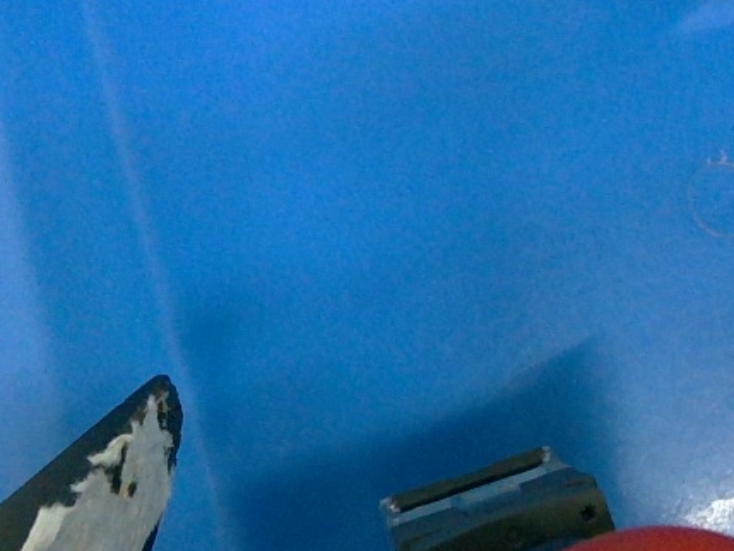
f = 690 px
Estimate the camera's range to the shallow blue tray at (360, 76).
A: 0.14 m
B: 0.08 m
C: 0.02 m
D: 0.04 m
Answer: A
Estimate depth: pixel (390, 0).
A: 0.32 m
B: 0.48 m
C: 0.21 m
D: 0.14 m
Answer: D
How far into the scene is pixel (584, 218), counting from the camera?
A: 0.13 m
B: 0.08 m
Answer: A
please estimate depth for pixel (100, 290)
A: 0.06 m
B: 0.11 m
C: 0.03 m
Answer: B
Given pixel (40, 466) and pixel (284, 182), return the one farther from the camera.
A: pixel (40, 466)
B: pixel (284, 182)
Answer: B
